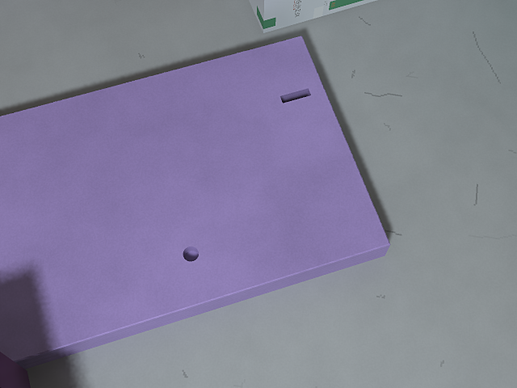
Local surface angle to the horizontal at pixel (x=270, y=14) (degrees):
90
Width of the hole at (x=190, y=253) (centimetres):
0.7
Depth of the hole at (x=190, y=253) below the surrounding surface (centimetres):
0.6
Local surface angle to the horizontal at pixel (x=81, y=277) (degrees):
0
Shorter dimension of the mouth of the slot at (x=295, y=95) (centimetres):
0.4
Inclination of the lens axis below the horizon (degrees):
66
